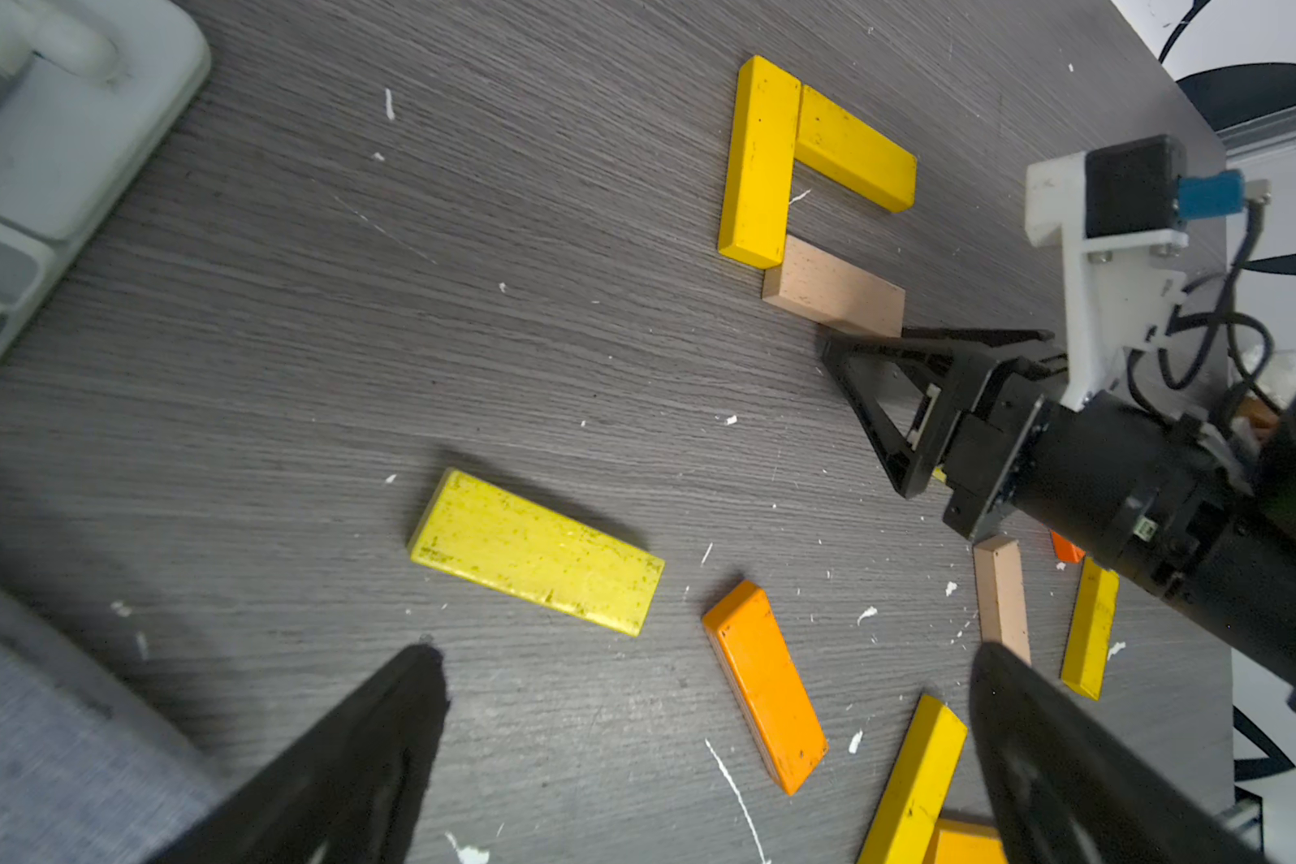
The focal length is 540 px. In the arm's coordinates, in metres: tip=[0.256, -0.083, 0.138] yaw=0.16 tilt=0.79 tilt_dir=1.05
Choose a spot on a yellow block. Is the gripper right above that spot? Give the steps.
Yellow block: at (491, 539)
Where the gripper would land: (521, 563)
Error right in the image ≈ -0.010 m
Error up in the image ≈ 0.009 m
Image right, in the arm's axes = (cos(yaw), sin(yaw)) = (cos(0.16), sin(0.16)) = (0.987, 0.159)
Image up, in the arm's axes = (-sin(yaw), cos(yaw)) = (-0.159, 0.987)
Move = error right × image right + error up × image up = -0.010 × (0.987, 0.159) + 0.009 × (-0.159, 0.987) = (-0.011, 0.007) m
New position = tip + move = (0.256, -0.083) + (-0.011, 0.007) = (0.245, -0.076) m
Distance to move = √((-0.011)² + 0.007²) = 0.013 m
Lined up (within 0.02 m)? 0.013 < 0.02, so yes
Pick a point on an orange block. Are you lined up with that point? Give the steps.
Orange block: at (740, 624)
Where the gripper would land: (521, 563)
Error right in the image ≈ 0.093 m
Error up in the image ≈ -0.033 m
Image right, in the arm's axes = (cos(yaw), sin(yaw)) = (cos(0.16), sin(0.16)) = (0.987, 0.159)
Image up, in the arm's axes = (-sin(yaw), cos(yaw)) = (-0.159, 0.987)
Move = error right × image right + error up × image up = 0.093 × (0.987, 0.159) + (-0.033) × (-0.159, 0.987) = (0.097, -0.018) m
New position = tip + move = (0.256, -0.083) + (0.097, -0.018) = (0.353, -0.101) m
Distance to move = √(0.097² + (-0.018)²) = 0.099 m
Lined up (within 0.02 m)? 0.099 ≥ 0.02, so no
